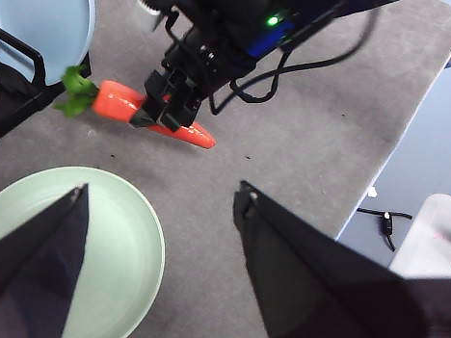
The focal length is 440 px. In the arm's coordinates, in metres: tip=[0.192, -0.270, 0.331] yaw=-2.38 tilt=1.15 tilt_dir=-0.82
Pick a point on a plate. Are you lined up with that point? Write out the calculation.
Plate: at (121, 253)
Spot straight below the gripper: below the picture
Offset right in the picture ~ -0.035 m
Offset up in the picture ~ 0.139 m
Picture right, in the arm's axes = (cos(yaw), sin(yaw)) = (cos(-2.38), sin(-2.38)) = (-0.724, -0.690)
Picture up, in the arm's axes = (-sin(yaw), cos(yaw)) = (0.690, -0.724)
Move = offset right * picture right + offset up * picture up = -0.035 * (-0.724, -0.690) + 0.139 * (0.690, -0.724) = (0.121, -0.076) m
Target = tip + move = (0.192, -0.270) + (0.121, -0.076) = (0.313, -0.346) m
Length of the move = sqrt(0.121**2 + (-0.076)**2) = 0.143 m
Lined up (within 0.02 m)? 0.143 >= 0.02, so no
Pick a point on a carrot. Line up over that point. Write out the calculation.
Carrot: at (121, 102)
Spot straight below the gripper: below the picture
Offset right in the picture ~ -0.043 m
Offset up in the picture ~ 0.293 m
Picture right, in the arm's axes = (cos(yaw), sin(yaw)) = (cos(-2.38), sin(-2.38)) = (-0.724, -0.690)
Picture up, in the arm's axes = (-sin(yaw), cos(yaw)) = (0.690, -0.724)
Move = offset right * picture right + offset up * picture up = -0.043 * (-0.724, -0.690) + 0.293 * (0.690, -0.724) = (0.233, -0.182) m
Target = tip + move = (0.192, -0.270) + (0.233, -0.182) = (0.425, -0.452) m
Length of the move = sqrt(0.233**2 + (-0.182)**2) = 0.296 m
Already lined up (within 0.02 m)? 0.296 >= 0.02, so no
